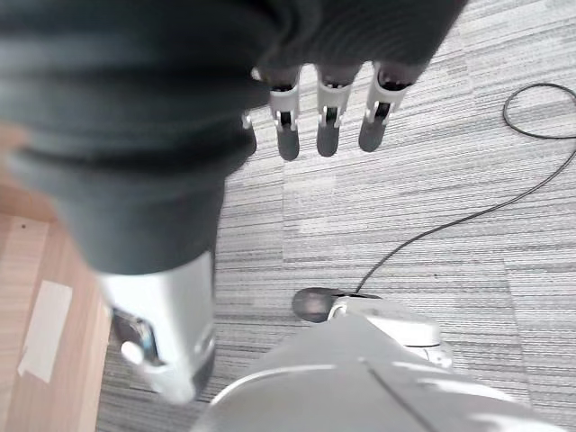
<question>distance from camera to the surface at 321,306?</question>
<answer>Maybe 20.9 inches.</answer>
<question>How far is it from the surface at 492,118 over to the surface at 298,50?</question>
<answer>roughly 26.5 inches</answer>
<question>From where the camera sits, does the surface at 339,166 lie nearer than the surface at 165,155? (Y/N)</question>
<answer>N</answer>
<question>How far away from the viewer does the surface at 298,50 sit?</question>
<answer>Depth: 2.8 inches.</answer>
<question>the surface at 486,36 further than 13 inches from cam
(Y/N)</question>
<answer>Y</answer>
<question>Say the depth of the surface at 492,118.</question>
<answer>The camera is 22.1 inches from the surface at 492,118.</answer>
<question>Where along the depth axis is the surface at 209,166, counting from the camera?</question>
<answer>It's 2.6 inches away.</answer>
